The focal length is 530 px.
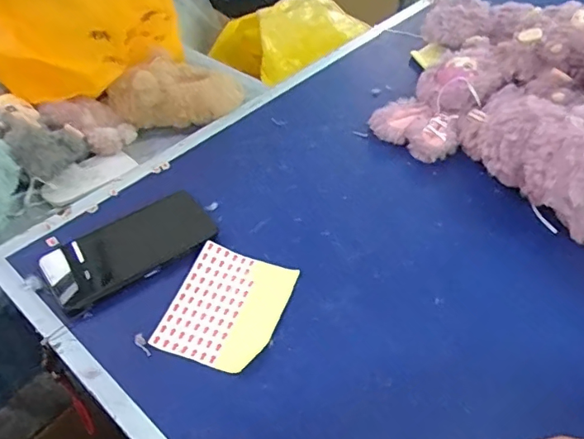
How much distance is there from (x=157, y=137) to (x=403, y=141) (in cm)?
31.2

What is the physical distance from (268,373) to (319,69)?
0.476m

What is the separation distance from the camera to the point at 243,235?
54.3cm

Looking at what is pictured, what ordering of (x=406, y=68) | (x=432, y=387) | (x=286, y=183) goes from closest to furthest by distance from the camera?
(x=432, y=387), (x=286, y=183), (x=406, y=68)

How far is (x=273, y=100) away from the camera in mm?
711

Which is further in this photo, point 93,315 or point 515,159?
point 515,159

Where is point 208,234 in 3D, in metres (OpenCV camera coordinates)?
(-0.086, 0.015, 0.542)

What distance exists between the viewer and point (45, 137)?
59.7 centimetres

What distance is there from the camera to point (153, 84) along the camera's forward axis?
0.641m

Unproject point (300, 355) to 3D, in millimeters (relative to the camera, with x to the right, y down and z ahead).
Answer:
(7, 117, 453)

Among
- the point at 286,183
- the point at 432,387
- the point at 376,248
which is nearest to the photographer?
the point at 432,387

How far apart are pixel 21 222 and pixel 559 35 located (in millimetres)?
649

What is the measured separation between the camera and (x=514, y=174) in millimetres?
577

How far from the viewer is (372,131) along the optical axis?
2.196 ft

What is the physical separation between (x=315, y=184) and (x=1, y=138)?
1.137 feet

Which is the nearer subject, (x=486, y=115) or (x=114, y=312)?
(x=114, y=312)

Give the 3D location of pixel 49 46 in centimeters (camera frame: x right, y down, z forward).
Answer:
(-34.3, -24.4, 74.4)

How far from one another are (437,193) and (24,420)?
1.790 feet

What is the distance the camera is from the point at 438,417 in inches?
16.65

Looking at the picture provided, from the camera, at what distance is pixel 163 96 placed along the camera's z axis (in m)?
0.654

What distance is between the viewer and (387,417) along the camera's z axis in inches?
16.68

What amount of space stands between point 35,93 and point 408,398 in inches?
21.68

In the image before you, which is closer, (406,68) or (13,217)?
(13,217)
